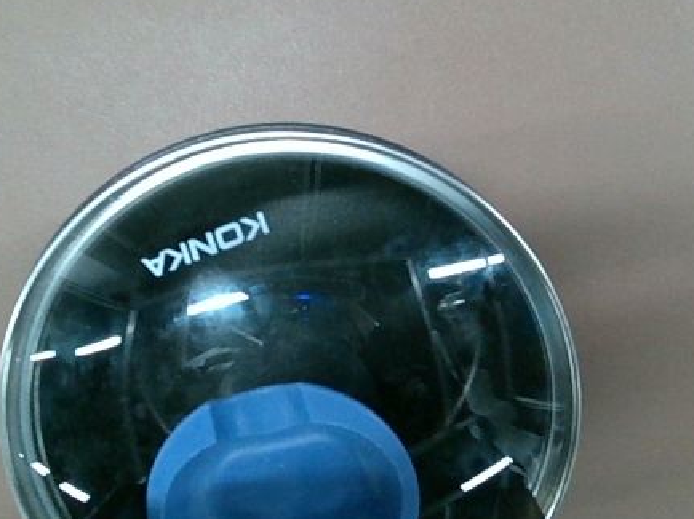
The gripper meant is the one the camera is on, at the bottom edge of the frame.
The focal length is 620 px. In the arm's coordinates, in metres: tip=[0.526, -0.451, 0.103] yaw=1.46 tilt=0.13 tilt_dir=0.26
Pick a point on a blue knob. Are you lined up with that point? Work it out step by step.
Blue knob: at (285, 492)
Going straight down, the gripper lands at: (325, 501)
Offset right in the image ~ -0.007 m
Offset up in the image ~ 0.020 m
Image right, in the arm's axes = (cos(yaw), sin(yaw)) = (cos(1.46), sin(1.46)) = (0.111, 0.994)
Image up, in the arm's axes = (-sin(yaw), cos(yaw)) = (-0.994, 0.111)
Move = offset right * image right + offset up * image up = -0.007 * (0.111, 0.994) + 0.020 * (-0.994, 0.111) = (-0.021, -0.005) m
Target = tip + move = (0.526, -0.451) + (-0.021, -0.005) = (0.505, -0.456) m
Distance to move = sqrt((-0.021)**2 + (-0.005)**2) = 0.022 m
Lined up (within 0.02 m)? 0.022 >= 0.02, so no
